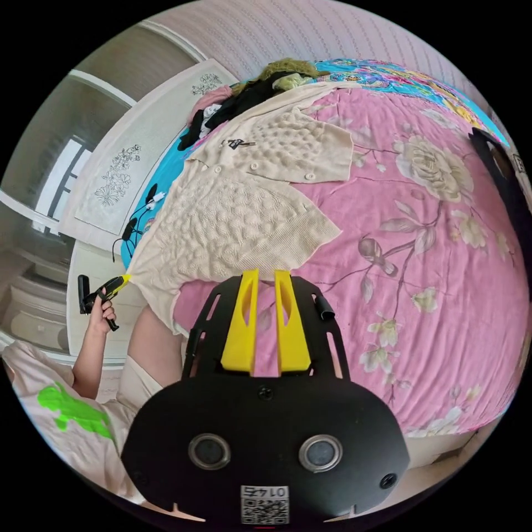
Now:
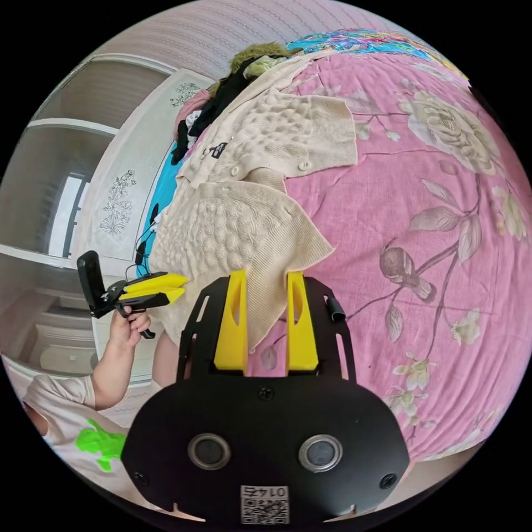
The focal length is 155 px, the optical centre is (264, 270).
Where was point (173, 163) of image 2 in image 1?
[179, 148]
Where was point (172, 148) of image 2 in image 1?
[182, 134]
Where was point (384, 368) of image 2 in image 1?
[361, 325]
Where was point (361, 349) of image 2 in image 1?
[342, 308]
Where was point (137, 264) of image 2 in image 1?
[125, 239]
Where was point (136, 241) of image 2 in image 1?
[126, 217]
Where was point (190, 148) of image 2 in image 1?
[202, 138]
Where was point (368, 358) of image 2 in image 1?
[348, 317]
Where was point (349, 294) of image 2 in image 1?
[336, 267]
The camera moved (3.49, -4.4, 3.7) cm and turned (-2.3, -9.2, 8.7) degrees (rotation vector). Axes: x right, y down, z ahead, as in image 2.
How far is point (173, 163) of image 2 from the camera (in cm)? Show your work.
Same point in image 1: (179, 148)
Lens distortion: too large to triangulate
Depth ≈ 65.2 cm
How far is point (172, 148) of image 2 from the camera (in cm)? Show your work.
Same point in image 1: (182, 134)
Lens distortion: too large to triangulate
Depth ≈ 69.9 cm
